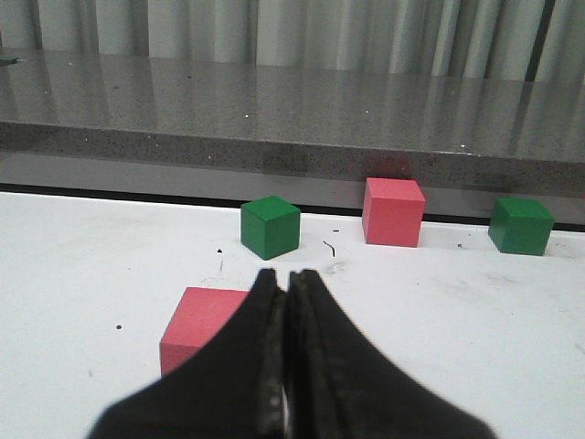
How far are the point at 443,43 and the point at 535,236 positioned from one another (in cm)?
72.0

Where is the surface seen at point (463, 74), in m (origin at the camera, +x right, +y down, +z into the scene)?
(0.428, -0.313, 1.133)

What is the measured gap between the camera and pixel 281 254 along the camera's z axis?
1.613 feet

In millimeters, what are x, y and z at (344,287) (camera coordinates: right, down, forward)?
(50, 87, 442)

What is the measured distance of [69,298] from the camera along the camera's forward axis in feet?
1.333

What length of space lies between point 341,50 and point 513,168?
66.8 centimetres

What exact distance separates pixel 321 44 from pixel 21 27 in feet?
2.536

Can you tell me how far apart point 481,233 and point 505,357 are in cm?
22.0

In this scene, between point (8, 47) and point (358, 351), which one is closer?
point (358, 351)

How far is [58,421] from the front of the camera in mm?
292

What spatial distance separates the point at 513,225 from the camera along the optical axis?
50.5cm

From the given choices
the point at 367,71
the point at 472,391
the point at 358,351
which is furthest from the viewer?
the point at 367,71

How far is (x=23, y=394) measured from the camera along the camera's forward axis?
0.310 meters

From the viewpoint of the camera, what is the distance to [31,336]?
36.2cm

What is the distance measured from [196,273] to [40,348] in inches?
5.80

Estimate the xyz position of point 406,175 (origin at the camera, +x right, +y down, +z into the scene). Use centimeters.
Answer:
(14.1, -3.0, 56.1)

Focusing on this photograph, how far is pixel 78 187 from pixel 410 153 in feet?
1.433

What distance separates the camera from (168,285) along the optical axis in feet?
1.415

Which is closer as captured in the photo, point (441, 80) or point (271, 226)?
point (271, 226)

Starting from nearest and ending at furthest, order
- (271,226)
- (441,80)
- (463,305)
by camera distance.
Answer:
(463,305)
(271,226)
(441,80)

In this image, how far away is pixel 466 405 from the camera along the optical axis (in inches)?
12.58

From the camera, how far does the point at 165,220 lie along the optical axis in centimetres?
55.1

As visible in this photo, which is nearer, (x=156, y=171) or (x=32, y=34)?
(x=156, y=171)
